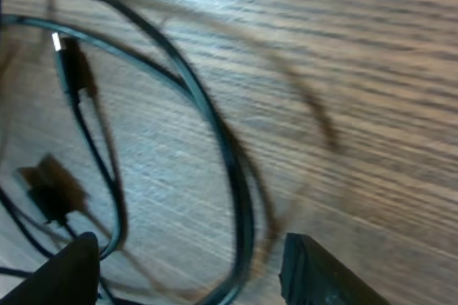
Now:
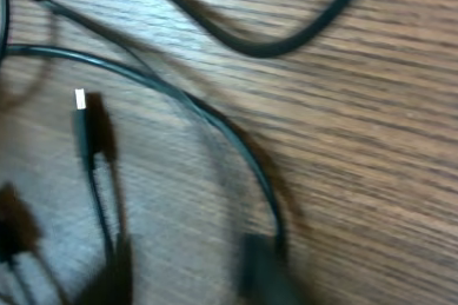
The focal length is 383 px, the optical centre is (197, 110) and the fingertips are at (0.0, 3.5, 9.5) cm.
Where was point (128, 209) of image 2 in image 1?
[112, 132]
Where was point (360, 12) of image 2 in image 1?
out of view
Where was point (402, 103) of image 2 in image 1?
[328, 10]
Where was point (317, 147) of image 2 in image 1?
[257, 61]
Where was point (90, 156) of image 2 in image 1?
[73, 91]
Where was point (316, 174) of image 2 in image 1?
[257, 87]
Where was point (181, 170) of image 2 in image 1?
[148, 93]
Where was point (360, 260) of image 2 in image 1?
[302, 164]
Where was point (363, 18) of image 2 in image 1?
out of view
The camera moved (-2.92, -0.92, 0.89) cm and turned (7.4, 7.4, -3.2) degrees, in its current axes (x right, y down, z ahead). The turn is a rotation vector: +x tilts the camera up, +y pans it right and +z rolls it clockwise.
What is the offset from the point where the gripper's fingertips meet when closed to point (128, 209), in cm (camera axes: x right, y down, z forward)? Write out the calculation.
In image 1: (112, 132)
Lens distortion: small
Without the rotation = (112, 132) rotated by (-7.4, -7.4, 3.2) degrees = (54, 178)
Disparity in x = 54 - 128 = -74 px
Pixels from centre = 54 - 197 = -143 px
Depth = (focal length * move right - pixels from centre * move ahead) / disparity = (383 * (-2.92) - (-143) * 0.89) / (-74) = (-1118.36 - (-127.27)) / (-74) = -991.09 / (-74) = 13.4 cm
Right of the camera = (x - centre x) * depth / focal length = (128 - 197) * 13.4 / 383 = -2.4 cm
Down from the camera = (y - centre y) * depth / focal length = (209 - 110) * 13.4 / 383 = 3.5 cm
From the fingertips = (right, down, depth) - fingertips = (-2.4, 3.5, 13.4) - (0.0, 3.5, 9.5) = (-2.4, 0.0, 3.9) cm
Between the fingers? no
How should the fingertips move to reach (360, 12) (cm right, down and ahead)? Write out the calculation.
In image 1: out of view, so can't triangulate
Depth ~ 9.6 cm
Right of the camera = (x - centre x) * depth / focal length = (360 - 197) * 9.6 / 383 = 4.1 cm
Down from the camera = (y - centre y) * depth / focal length = (12 - 110) * 9.6 / 383 = -2.5 cm
From the fingertips = (right, down, depth) - fingertips = (4.1, -2.5, 9.6) - (0.0, 3.5, 9.5) = (4.1, -6.0, 0.1) cm
Between the fingers? no
